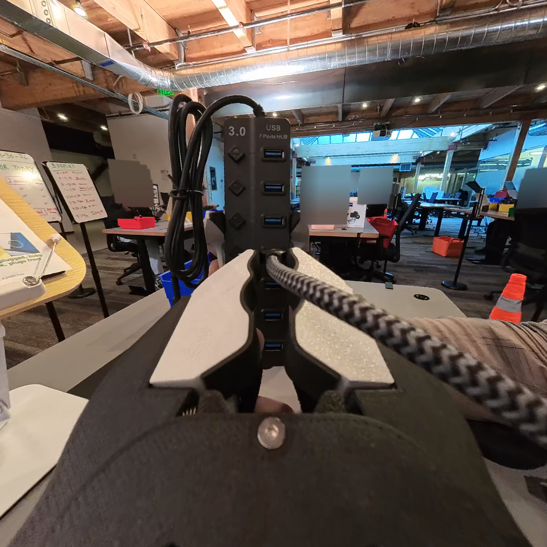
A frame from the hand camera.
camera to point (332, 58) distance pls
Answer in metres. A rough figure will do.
3.00 m
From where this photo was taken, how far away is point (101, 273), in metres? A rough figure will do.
3.30 m
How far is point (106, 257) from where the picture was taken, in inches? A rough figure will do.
160 in
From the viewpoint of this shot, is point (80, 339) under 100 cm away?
yes
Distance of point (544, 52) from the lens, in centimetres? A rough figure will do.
287 cm
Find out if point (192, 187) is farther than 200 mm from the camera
no
